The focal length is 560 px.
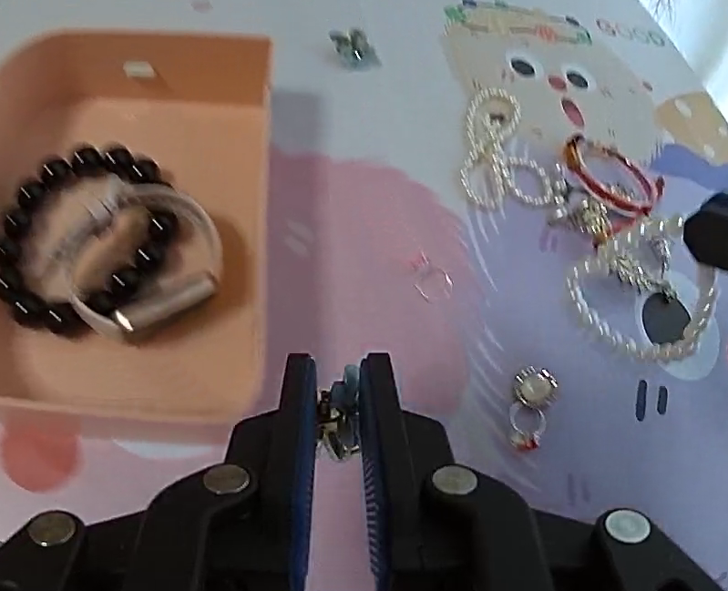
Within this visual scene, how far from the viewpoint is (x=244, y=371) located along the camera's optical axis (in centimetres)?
21.9

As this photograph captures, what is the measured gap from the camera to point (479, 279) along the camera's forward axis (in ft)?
0.870

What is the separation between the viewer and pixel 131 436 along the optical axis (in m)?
0.188

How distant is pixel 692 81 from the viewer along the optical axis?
40.9 cm

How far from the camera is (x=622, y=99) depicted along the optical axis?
0.364 meters

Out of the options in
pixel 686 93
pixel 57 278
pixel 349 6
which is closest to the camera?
pixel 57 278

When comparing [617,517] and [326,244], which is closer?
[617,517]

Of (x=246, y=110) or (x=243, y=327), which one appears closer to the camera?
(x=243, y=327)

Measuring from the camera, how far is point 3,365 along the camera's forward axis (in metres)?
0.190

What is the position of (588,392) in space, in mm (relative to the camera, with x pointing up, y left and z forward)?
(-48, -107, 251)

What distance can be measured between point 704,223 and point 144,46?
0.245 meters

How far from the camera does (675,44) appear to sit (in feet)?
1.422

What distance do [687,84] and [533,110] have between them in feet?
0.656

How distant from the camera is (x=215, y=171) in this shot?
10.07 inches

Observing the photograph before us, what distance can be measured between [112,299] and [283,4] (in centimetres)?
23.1

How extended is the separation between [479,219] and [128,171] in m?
0.173

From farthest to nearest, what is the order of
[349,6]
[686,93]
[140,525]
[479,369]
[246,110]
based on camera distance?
[686,93] → [349,6] → [246,110] → [479,369] → [140,525]

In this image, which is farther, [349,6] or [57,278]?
[349,6]

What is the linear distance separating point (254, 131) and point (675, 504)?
0.284m

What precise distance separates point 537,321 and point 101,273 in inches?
7.85

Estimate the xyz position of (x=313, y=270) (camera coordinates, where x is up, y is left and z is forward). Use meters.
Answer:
(0.011, 0.022, 0.247)

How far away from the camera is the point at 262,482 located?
0.084 m

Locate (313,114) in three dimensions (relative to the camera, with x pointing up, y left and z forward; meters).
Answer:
(0.096, 0.026, 0.288)
